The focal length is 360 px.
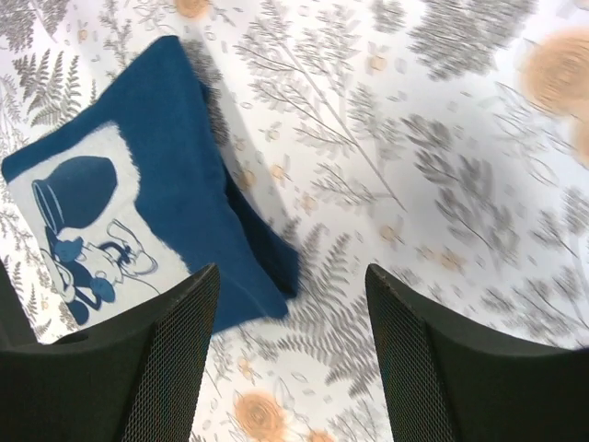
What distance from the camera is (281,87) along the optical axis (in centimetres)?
25.0

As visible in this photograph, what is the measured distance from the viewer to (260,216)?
27.0 cm

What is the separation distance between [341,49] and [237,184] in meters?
0.12

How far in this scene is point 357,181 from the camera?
23.9cm

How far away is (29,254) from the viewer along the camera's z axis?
0.38m

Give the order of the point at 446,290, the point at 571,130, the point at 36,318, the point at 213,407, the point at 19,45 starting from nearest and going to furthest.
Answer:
the point at 571,130, the point at 446,290, the point at 213,407, the point at 19,45, the point at 36,318

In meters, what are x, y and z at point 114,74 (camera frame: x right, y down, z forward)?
(-0.153, -0.128, 0.303)

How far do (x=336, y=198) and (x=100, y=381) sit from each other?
7.90 inches

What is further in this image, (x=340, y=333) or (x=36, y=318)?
(x=36, y=318)

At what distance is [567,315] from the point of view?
204 mm

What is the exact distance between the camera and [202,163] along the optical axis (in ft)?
0.79

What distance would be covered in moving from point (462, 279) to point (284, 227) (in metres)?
0.12

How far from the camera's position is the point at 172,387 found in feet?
0.31

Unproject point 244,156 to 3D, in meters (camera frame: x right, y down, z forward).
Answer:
(-0.037, -0.051, 0.268)

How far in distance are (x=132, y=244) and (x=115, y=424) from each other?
22.6 cm

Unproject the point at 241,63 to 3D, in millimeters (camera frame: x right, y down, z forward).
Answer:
(-38, -116, 259)

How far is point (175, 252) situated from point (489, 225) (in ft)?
0.70

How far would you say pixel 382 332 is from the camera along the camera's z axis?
0.12 m

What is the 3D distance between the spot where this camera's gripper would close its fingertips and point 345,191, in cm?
10.9

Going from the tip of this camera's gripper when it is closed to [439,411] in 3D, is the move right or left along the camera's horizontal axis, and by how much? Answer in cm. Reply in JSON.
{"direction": "right", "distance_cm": 3.1}

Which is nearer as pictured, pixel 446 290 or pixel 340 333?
pixel 446 290

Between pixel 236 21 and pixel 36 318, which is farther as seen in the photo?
pixel 36 318

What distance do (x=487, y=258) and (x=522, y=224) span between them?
27 mm

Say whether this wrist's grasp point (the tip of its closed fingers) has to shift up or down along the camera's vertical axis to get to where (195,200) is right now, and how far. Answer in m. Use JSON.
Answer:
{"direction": "up", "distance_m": 0.035}

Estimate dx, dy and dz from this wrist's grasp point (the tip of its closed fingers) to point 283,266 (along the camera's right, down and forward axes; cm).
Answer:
(-0.7, 1.1, 11.4)

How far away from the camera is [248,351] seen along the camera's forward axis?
11.49 inches

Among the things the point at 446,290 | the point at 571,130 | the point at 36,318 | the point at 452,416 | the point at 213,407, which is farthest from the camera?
the point at 36,318
